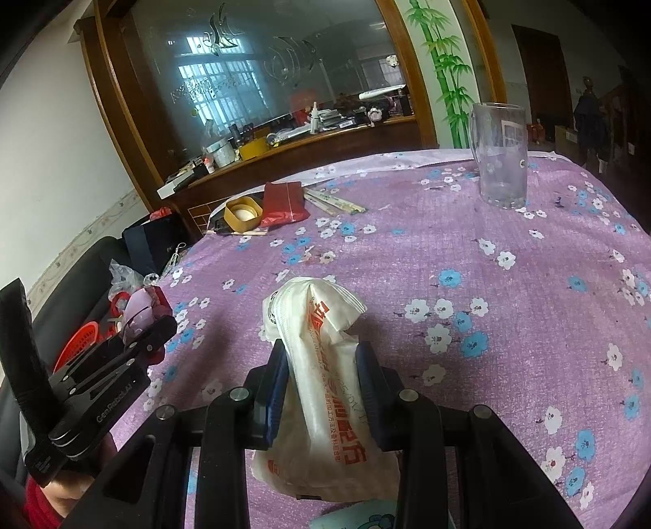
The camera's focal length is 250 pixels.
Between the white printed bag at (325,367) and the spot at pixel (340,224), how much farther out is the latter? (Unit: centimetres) 27.8 cm.
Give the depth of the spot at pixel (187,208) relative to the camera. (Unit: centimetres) 111.1 cm.
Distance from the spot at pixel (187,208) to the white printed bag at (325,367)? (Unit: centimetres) 127.4 cm.
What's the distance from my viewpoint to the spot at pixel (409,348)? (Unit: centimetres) 18.7 cm.
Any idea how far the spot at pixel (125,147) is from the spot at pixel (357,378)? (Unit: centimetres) 168.1 cm.
